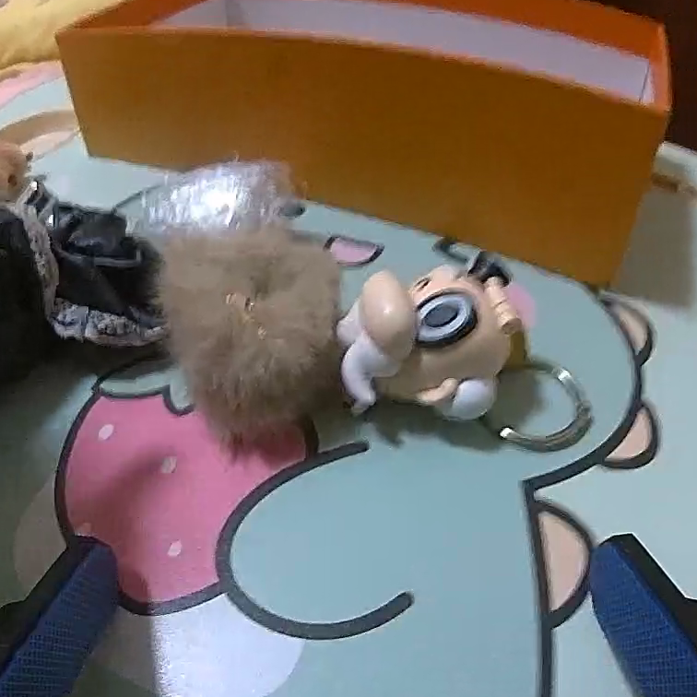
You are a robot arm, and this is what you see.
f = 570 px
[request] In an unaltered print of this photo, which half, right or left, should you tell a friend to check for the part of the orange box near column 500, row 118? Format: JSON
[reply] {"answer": "right"}
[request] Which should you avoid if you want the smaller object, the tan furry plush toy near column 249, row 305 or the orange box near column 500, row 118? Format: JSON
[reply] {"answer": "the orange box"}
